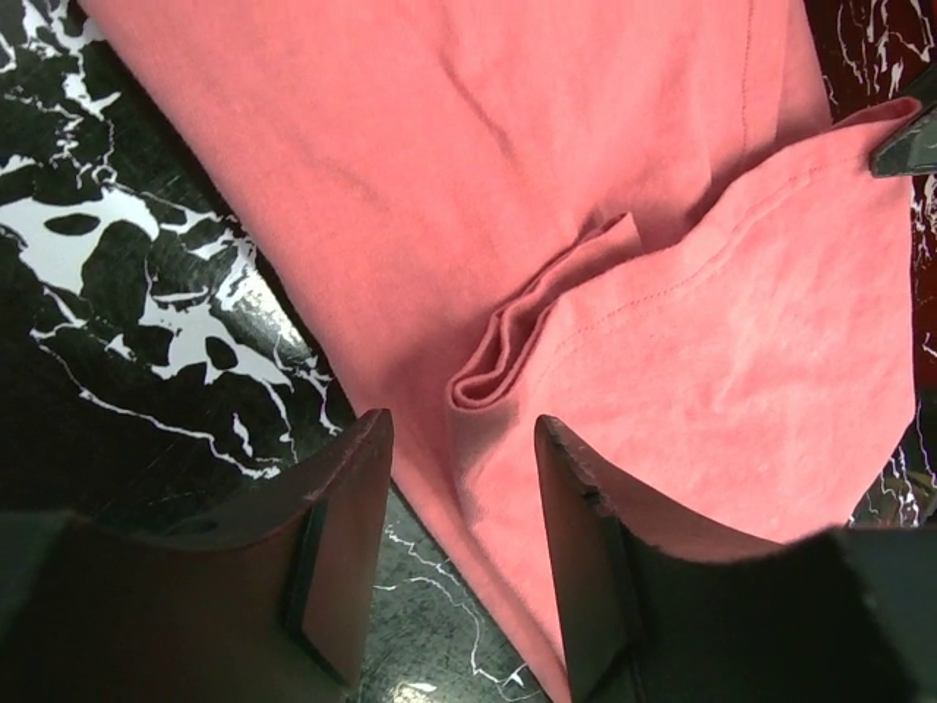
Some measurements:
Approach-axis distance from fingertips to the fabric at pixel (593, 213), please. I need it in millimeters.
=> 75 millimeters.
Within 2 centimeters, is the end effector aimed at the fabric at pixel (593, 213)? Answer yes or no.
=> No.
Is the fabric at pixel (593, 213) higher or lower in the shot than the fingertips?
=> Higher.
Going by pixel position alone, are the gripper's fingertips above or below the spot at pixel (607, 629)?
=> Above.
